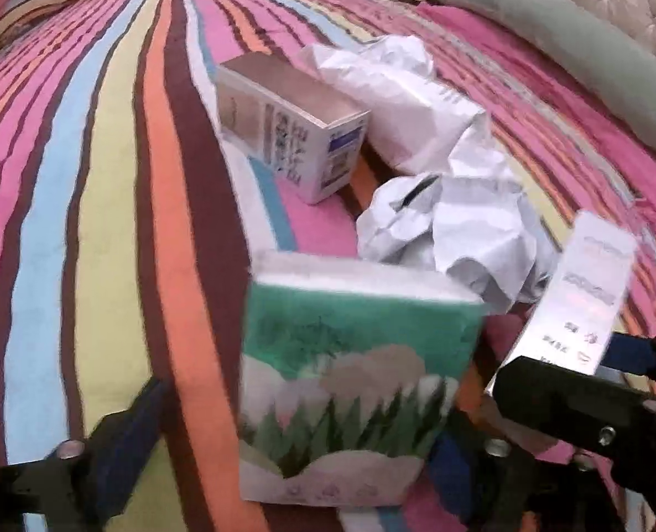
**The surface at <538, 103> vs the surface at <136, 500>: is the first one farther from the camera?**
Yes.

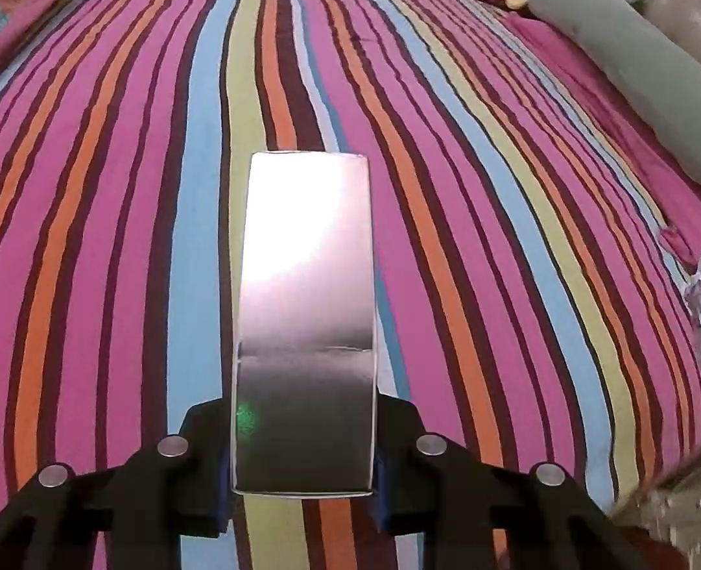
**The surface at <568, 108> vs the surface at <620, 351>: is the first one farther from the camera?**
Yes.

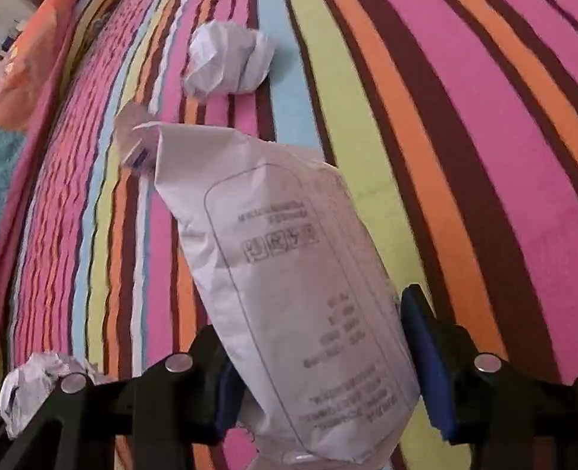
**The surface at <540, 217> vs the surface at <326, 235>: is the first one farther from the camera?**
Yes.

